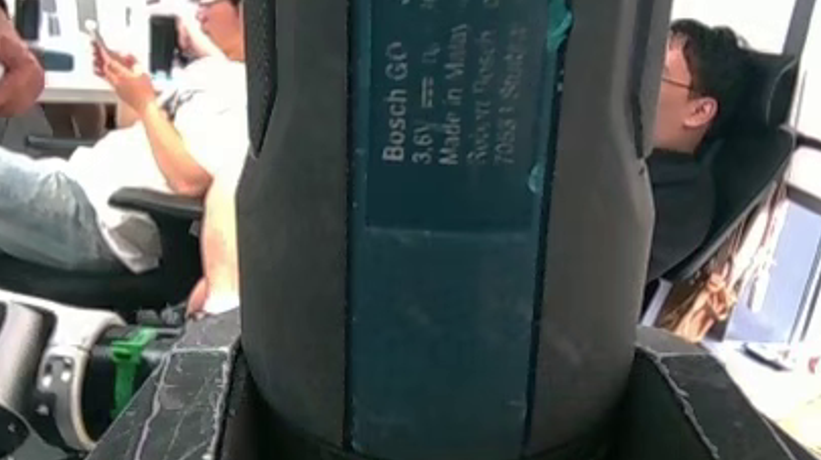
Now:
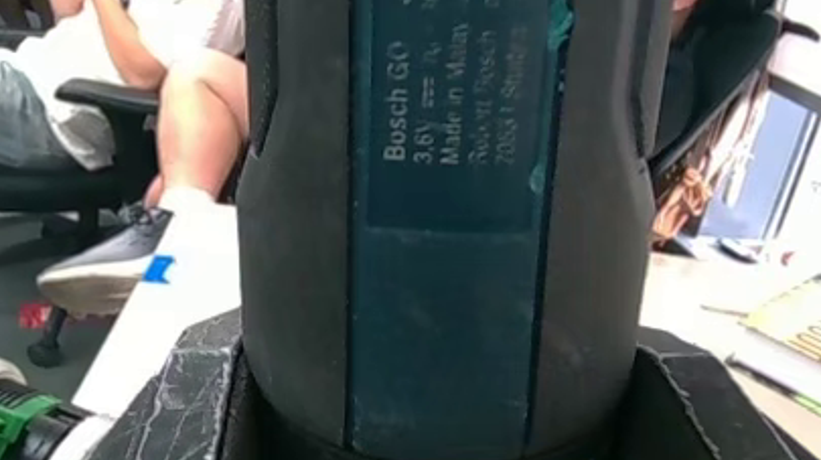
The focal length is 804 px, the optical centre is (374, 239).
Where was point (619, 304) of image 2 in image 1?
on the gripper
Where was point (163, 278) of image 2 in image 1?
hidden
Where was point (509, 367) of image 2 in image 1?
on the gripper
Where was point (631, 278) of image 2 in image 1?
on the gripper
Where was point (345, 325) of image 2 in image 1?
on the gripper
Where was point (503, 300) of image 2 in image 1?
on the gripper
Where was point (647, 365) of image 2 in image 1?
on the gripper
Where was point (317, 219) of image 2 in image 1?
on the gripper
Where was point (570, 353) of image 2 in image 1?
on the gripper
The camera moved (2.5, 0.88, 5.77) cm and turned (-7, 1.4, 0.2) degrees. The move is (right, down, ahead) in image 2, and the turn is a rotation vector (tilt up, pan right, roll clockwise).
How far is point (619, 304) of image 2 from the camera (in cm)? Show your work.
In image 1: it moves with the camera, so can't triangulate
Depth by eye ≈ 6.9 cm
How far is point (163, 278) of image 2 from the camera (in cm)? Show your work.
In image 1: hidden, so can't triangulate
Depth by eye ≈ 54.3 cm
